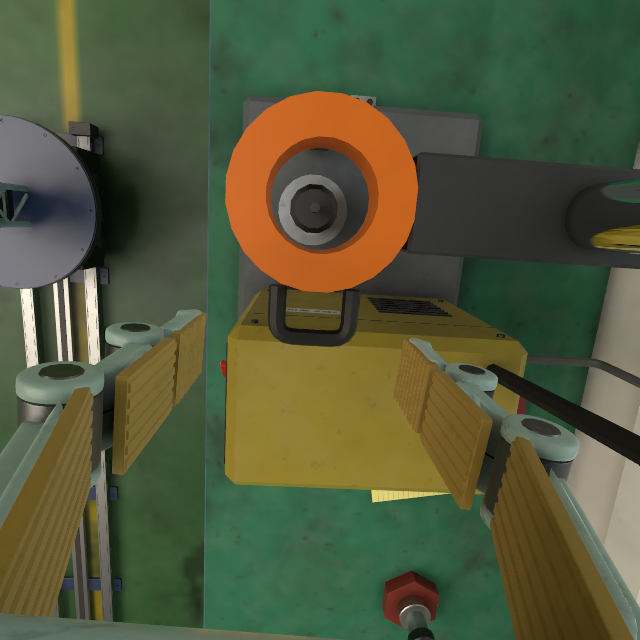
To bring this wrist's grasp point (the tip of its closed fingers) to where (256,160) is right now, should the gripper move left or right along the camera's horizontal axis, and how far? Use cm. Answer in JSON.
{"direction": "left", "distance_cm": 2.9}

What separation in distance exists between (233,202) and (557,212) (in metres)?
0.198

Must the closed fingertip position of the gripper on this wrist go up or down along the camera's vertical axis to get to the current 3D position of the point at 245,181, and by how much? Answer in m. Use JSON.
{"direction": "up", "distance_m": 0.105}

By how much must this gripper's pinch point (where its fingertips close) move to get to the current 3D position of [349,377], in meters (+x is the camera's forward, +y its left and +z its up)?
(0.231, -0.038, -0.035)

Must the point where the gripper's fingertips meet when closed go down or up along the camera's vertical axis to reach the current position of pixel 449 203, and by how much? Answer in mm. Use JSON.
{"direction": "up", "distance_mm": 93}

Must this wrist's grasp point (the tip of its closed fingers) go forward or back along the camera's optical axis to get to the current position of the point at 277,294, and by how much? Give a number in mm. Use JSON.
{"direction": "forward", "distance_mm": 83}

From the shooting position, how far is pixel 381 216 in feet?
0.849

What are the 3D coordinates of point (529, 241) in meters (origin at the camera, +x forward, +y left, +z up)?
(0.265, -0.131, 0.049)

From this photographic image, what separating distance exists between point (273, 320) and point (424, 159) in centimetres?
13.8

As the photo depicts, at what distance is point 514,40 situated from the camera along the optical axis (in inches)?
25.82

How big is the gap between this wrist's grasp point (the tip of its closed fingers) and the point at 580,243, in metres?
0.191

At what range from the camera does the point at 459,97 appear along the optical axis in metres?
0.671

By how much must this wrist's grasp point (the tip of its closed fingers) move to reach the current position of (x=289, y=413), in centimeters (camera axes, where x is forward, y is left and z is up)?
(23.8, 2.3, -7.3)

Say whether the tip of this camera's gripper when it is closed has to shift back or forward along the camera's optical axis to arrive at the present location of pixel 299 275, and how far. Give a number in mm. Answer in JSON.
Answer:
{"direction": "forward", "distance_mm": 66}

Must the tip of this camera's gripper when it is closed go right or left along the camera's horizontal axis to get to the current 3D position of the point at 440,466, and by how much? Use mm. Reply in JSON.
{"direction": "right", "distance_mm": 52}

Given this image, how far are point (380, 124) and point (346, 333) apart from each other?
13.1 cm

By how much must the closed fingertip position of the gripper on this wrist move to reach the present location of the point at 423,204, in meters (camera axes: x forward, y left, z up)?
(0.059, -0.071, 0.093)

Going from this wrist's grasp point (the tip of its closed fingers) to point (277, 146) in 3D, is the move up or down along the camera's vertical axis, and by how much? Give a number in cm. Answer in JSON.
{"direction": "up", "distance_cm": 12.4}

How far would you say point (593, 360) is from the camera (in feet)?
2.183

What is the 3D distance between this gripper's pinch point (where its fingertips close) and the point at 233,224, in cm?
10.9
